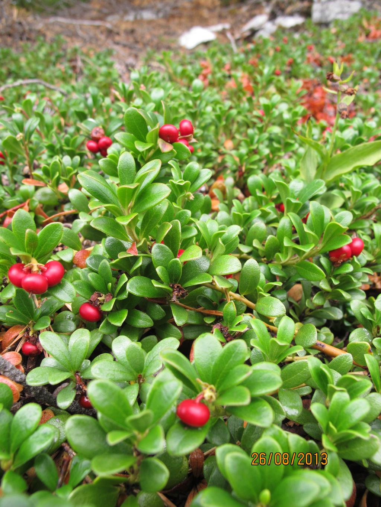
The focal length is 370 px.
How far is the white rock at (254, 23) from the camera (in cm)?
89.9
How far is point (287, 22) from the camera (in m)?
0.871
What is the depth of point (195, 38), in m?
0.914
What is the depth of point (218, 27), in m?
1.058
